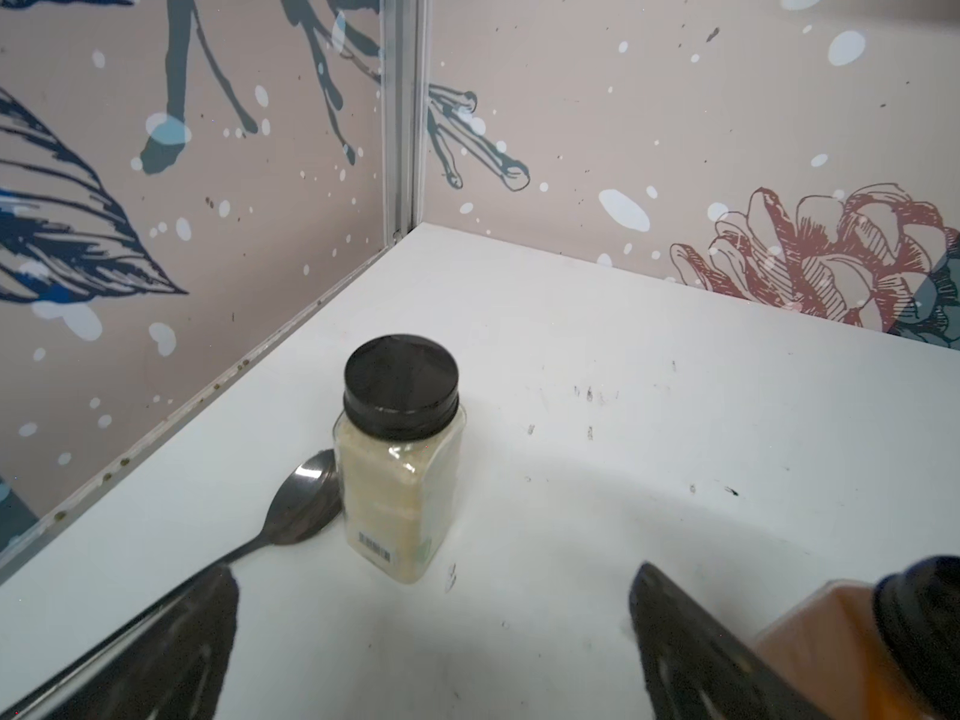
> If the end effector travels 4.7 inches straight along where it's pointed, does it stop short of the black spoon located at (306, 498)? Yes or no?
No
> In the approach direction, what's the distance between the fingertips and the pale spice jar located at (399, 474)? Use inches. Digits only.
2.0
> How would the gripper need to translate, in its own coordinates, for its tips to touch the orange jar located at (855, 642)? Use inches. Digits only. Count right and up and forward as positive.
[+4.5, -1.0, +0.0]
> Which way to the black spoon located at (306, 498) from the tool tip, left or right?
left
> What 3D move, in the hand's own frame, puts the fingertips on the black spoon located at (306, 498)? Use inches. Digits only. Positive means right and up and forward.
[-2.4, -2.6, +3.6]
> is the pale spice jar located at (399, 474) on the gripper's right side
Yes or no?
No
